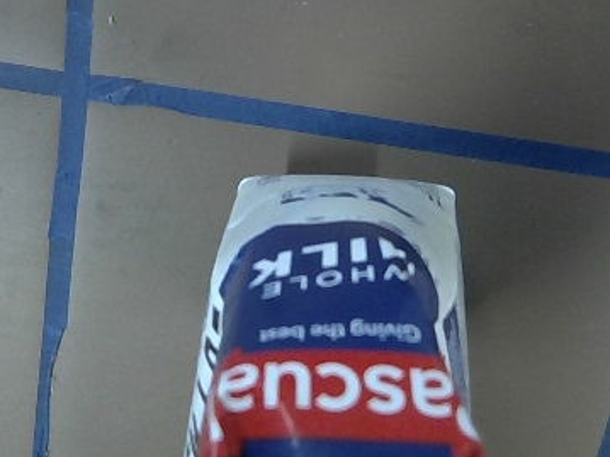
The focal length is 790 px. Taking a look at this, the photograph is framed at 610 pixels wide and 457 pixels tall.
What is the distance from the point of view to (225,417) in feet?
0.43

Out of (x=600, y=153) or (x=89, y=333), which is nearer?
(x=600, y=153)

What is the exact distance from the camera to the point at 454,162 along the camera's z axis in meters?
0.31

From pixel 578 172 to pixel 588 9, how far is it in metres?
0.06

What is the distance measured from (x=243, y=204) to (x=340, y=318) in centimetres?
8.4

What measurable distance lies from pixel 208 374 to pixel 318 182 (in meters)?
0.07

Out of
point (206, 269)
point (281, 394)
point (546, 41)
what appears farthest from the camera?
point (206, 269)

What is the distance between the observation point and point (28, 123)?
0.30 m

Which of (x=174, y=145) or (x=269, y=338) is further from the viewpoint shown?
(x=174, y=145)

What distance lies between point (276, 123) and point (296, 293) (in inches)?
6.30

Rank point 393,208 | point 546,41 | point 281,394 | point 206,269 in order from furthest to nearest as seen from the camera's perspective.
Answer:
1. point 206,269
2. point 546,41
3. point 393,208
4. point 281,394

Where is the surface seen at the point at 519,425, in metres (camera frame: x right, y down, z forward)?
(0.089, 0.082, 0.336)

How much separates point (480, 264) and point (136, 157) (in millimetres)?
142

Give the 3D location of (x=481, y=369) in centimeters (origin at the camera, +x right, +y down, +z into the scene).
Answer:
(7.2, 5.8, 33.0)

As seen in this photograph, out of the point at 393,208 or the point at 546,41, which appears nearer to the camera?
the point at 393,208

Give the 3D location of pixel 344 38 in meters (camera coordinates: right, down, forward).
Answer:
(0.014, -0.070, 0.294)

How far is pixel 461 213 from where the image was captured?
0.31 m

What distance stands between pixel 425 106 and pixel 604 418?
0.497ft

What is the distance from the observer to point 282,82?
29.8 cm

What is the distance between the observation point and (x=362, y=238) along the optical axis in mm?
169

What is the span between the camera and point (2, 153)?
0.31 meters

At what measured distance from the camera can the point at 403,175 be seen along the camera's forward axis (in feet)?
1.01

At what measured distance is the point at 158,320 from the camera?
1.070ft
